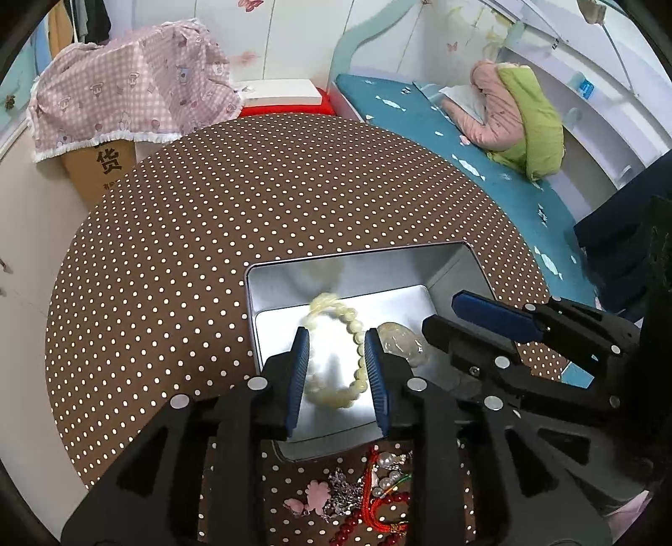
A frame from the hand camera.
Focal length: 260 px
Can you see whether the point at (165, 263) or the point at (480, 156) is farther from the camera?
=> the point at (480, 156)
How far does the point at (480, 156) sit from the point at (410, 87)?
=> 27.9in
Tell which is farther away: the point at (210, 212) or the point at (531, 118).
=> the point at (531, 118)
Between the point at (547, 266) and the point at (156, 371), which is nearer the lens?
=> the point at (156, 371)
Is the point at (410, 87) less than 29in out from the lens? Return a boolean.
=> false
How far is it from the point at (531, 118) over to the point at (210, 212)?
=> 52.9in
